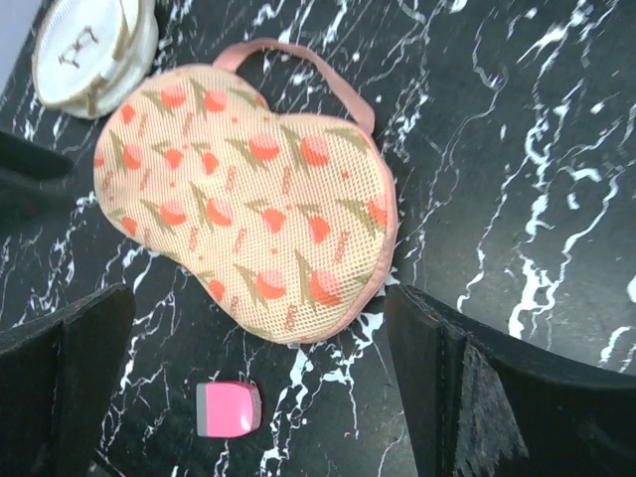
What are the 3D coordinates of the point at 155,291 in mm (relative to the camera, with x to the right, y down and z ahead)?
(-162, 53, 416)

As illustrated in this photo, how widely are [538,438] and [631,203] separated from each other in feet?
0.94

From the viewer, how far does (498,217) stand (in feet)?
1.05

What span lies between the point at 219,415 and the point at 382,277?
0.581 ft

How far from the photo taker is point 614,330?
0.932 ft

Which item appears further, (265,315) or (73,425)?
(265,315)

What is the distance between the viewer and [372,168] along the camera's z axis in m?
0.30

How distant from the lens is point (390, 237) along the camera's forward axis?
0.29 m

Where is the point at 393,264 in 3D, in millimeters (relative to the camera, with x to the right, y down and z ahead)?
(57, 20, 340)

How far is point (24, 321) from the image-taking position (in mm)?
476

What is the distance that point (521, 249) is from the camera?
311mm

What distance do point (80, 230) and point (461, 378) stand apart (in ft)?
1.58

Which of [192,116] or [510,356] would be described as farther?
[192,116]

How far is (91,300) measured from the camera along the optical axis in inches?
4.58

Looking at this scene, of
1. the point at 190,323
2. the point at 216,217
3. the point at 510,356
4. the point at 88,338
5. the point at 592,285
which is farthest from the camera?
the point at 190,323

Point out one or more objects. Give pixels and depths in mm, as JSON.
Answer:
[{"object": "laundry bag", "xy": [246, 229], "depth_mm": 349}, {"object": "cream round pouch", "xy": [93, 55], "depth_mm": 474}, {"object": "small pink block", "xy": [229, 407], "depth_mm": 343}]

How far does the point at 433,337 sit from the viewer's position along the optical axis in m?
0.11

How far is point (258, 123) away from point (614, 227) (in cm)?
26.1
